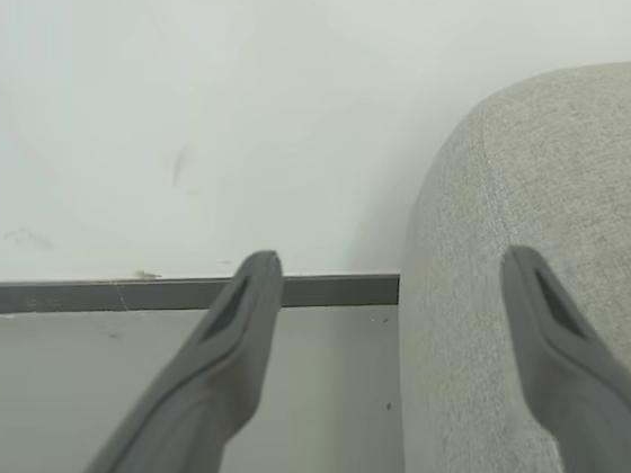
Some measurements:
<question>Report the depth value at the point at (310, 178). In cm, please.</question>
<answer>48.0 centimetres</answer>
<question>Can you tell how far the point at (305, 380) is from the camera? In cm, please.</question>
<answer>53.5 centimetres</answer>
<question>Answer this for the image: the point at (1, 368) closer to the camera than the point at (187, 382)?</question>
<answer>nope</answer>
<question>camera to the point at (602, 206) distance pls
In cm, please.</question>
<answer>19.2 centimetres</answer>
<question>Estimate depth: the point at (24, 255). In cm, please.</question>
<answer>57.3 centimetres</answer>
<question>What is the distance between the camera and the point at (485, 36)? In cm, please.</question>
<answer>38.2 centimetres</answer>
